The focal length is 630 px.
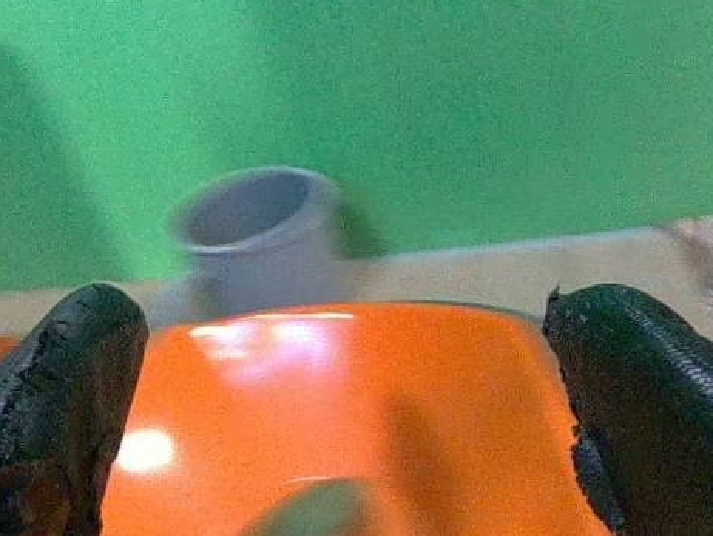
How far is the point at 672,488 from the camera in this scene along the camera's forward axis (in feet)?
0.243

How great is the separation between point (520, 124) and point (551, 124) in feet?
0.049

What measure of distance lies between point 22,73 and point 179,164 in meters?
0.108

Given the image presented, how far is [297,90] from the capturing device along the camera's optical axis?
1.101 ft

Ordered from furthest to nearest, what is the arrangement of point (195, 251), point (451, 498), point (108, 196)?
point (108, 196) > point (195, 251) > point (451, 498)

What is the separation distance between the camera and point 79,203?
403mm

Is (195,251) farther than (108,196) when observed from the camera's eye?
No

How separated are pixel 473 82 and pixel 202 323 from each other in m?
0.179

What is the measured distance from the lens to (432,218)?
366 millimetres

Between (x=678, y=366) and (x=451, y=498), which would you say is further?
(x=451, y=498)

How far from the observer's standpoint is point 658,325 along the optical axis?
3.22 inches

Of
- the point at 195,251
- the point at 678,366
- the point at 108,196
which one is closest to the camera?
the point at 678,366

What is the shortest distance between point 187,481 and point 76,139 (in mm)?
240

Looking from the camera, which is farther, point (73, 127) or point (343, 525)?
point (73, 127)

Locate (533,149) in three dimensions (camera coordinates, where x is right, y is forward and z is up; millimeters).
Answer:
(91, 334, 62)

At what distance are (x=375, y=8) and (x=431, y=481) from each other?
218 millimetres

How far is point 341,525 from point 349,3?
235mm

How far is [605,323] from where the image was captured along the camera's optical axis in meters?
0.087

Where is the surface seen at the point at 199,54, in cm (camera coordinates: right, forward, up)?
(-8.5, 33.3, 11.6)

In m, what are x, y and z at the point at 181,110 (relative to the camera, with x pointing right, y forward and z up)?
(-0.101, 0.353, 0.091)

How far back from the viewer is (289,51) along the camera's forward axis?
0.324m

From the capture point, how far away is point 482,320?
0.220 m

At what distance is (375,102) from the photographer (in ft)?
1.089
